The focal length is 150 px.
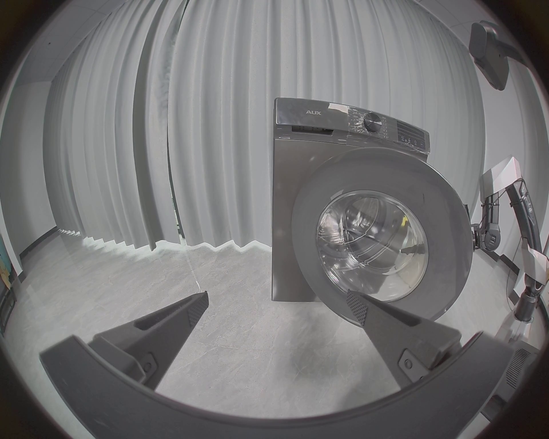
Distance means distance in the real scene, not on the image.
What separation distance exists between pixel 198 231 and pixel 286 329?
90.6 cm

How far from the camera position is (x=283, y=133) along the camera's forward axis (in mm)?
382

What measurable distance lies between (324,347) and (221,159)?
1.14 metres

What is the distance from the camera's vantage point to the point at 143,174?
0.78m

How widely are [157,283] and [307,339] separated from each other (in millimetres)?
882

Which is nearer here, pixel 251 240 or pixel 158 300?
pixel 158 300

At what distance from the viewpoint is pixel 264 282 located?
80.7cm

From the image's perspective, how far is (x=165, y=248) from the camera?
103.8 centimetres

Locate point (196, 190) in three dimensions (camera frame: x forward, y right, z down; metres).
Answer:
(0.945, -0.529, -0.196)

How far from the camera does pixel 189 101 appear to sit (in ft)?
2.34

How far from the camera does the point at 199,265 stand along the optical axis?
0.91m

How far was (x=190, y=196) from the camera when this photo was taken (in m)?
0.96

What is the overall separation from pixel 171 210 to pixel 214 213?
1.072ft

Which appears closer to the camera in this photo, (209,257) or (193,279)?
(193,279)

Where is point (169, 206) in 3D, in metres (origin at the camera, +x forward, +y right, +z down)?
(0.924, -0.745, -0.091)

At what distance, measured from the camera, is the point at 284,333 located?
536 millimetres

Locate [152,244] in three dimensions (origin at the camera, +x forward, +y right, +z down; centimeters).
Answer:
(89.3, -88.6, 18.5)

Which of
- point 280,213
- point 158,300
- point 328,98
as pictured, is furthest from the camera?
point 328,98

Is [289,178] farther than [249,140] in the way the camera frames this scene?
No

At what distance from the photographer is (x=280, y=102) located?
13.70 inches

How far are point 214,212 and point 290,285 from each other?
2.306 feet

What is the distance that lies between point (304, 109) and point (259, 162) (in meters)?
0.54

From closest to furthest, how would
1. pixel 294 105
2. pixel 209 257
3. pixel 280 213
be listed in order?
pixel 294 105 < pixel 280 213 < pixel 209 257
